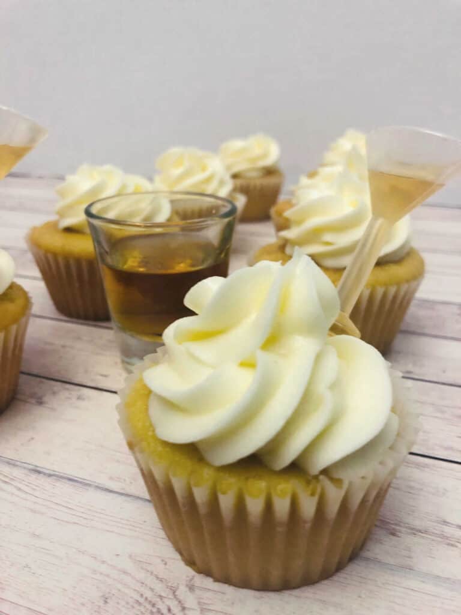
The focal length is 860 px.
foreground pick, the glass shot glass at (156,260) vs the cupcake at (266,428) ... The cupcake.
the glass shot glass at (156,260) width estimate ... 4.9cm.
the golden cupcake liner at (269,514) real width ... 6.3cm.
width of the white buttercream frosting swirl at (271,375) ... 5.9cm.
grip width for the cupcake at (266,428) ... 7.0cm.
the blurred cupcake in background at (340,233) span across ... 6.6cm.
